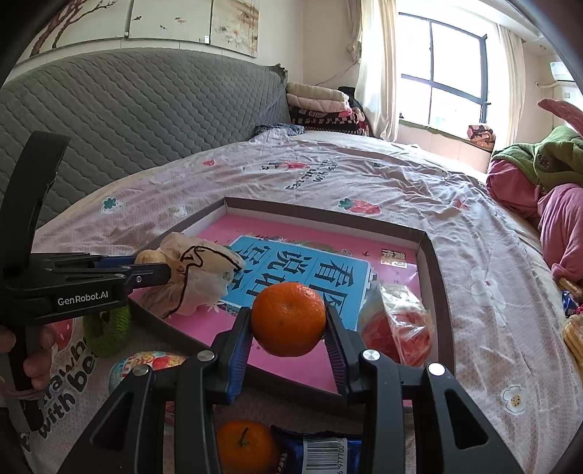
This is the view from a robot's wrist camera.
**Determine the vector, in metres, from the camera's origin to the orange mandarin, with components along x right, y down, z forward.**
[-0.001, 0.028, 0.098]

